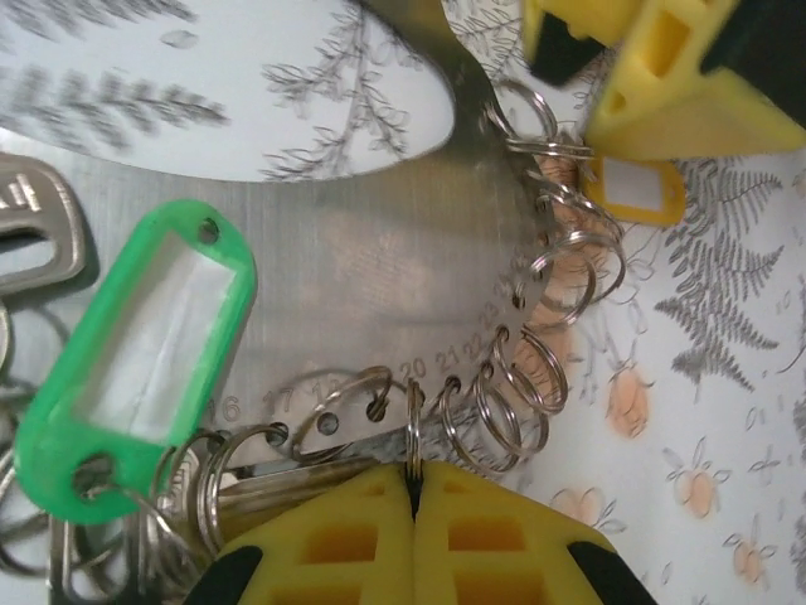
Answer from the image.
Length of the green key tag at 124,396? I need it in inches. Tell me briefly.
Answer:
2.0 inches.
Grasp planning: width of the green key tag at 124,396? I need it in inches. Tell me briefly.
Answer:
The green key tag at 124,396: about 0.9 inches.
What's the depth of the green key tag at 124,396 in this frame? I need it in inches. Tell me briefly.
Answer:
The depth is 2.9 inches.
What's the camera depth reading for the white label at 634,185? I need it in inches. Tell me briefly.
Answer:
The camera is 6.1 inches from the white label at 634,185.
